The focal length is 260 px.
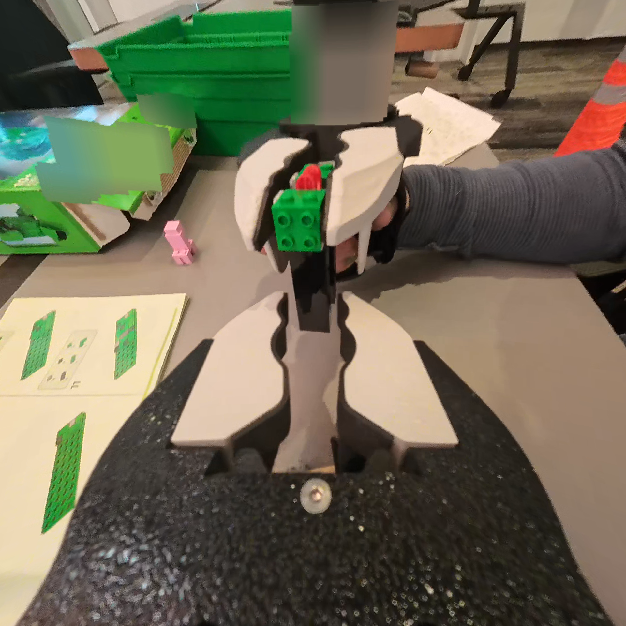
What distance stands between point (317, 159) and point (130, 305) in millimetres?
218

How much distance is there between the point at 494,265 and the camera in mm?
260

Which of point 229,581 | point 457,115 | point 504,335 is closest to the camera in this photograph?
point 229,581

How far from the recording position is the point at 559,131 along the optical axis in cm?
178.7

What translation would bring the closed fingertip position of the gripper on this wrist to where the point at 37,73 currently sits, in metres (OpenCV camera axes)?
(-0.683, -0.586, 0.507)

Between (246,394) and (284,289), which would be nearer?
(246,394)

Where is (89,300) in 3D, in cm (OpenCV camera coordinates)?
(-22.0, -1.3, 25.9)

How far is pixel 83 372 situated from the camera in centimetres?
21.5

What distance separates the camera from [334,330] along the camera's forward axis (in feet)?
0.749

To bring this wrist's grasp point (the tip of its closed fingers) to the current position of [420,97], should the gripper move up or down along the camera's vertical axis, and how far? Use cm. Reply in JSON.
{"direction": "up", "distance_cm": 34.3}

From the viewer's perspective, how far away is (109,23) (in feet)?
8.962

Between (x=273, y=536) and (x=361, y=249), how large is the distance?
11.0cm

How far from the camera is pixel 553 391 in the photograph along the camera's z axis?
0.189 metres

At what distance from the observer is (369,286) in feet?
0.833

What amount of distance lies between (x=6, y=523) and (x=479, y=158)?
58.8 centimetres

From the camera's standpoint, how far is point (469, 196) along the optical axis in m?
0.220

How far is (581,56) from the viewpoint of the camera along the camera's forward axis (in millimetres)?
2621

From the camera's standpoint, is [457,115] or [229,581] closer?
[229,581]

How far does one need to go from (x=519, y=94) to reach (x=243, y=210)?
127.65 inches

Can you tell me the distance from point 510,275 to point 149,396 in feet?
0.989

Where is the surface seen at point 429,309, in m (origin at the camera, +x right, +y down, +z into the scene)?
(0.104, -0.003, 0.235)

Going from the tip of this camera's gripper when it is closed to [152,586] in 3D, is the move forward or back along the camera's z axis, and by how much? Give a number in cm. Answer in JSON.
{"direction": "back", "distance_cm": 10.5}

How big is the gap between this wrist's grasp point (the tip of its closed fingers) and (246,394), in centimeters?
7.9

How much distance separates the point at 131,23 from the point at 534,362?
103.9cm

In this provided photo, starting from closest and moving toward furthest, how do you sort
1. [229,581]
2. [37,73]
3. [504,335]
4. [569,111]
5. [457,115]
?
[229,581] < [504,335] < [457,115] < [37,73] < [569,111]

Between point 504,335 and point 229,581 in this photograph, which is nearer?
point 229,581

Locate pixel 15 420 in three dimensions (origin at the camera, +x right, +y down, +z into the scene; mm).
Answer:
(-221, 80, 195)
